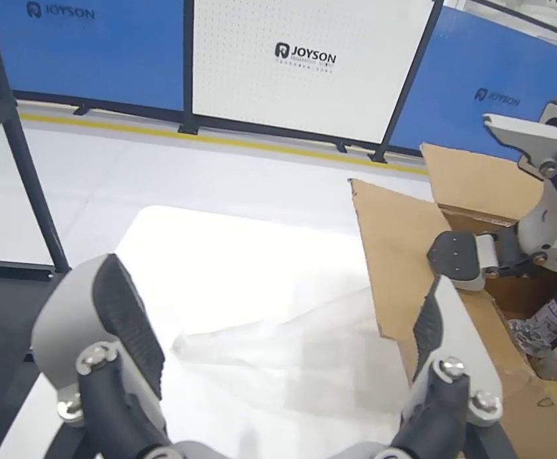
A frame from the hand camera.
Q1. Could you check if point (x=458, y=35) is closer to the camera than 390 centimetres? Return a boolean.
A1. True

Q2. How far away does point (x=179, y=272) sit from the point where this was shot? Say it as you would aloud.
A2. Forty-four centimetres

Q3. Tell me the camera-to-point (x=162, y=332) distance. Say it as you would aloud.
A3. Thirty-six centimetres

